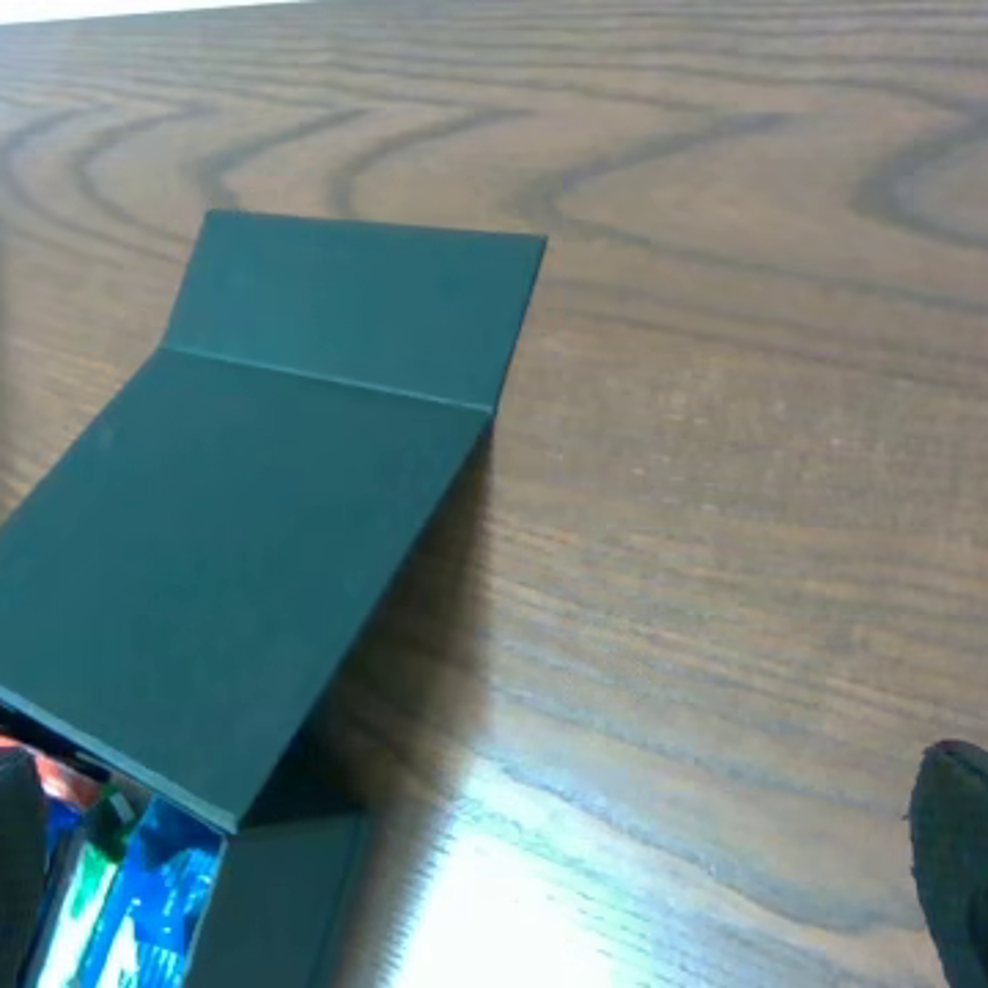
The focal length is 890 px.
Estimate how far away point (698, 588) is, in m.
0.31
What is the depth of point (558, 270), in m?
0.37
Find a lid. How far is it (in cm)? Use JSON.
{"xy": [155, 613], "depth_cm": 34.7}
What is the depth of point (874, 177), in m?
0.32
